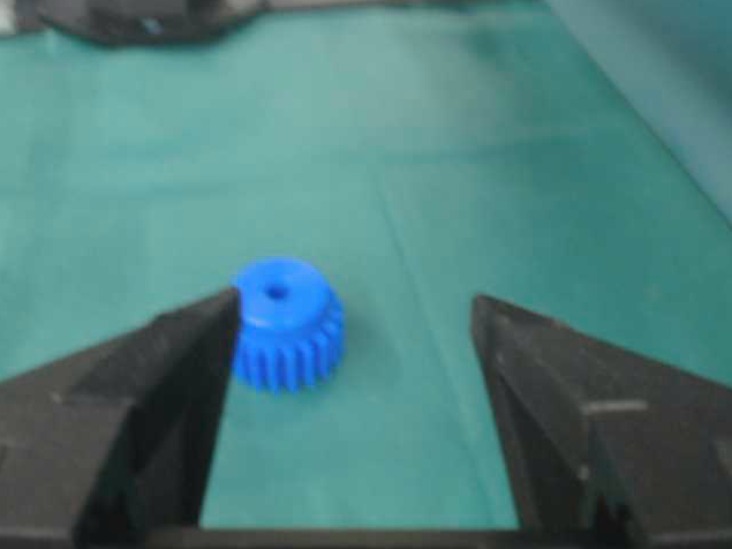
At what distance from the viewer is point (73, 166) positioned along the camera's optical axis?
0.52 m

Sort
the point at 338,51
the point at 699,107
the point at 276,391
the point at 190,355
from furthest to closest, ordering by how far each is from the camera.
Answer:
the point at 338,51, the point at 699,107, the point at 276,391, the point at 190,355

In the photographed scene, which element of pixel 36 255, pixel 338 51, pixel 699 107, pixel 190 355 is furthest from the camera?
pixel 338 51

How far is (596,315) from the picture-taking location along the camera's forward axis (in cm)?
42.8

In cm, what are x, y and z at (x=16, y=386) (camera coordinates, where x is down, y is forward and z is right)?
(1.5, 9.7, -4.6)

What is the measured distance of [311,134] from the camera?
1.835 ft

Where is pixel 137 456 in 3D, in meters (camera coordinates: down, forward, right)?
(0.024, 0.099, -0.030)

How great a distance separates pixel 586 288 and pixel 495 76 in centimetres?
25.0

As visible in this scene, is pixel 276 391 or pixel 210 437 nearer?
pixel 210 437

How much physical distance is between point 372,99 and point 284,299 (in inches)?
10.32

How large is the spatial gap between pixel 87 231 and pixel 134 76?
0.630ft

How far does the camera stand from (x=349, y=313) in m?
0.43

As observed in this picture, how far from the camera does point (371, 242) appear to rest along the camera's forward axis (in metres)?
0.47

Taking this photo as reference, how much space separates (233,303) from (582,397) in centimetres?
7.0

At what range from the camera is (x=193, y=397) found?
0.409ft

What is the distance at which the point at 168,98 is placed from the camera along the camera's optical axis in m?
0.59

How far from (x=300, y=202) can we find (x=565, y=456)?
40.2 centimetres

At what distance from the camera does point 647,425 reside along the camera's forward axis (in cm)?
9.1

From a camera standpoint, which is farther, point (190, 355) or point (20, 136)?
point (20, 136)

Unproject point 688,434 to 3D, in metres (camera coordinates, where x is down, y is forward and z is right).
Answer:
(0.019, 0.089, 0.038)

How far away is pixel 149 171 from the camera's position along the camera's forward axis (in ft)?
1.71

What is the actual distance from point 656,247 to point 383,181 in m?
0.18

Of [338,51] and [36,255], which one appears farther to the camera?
[338,51]
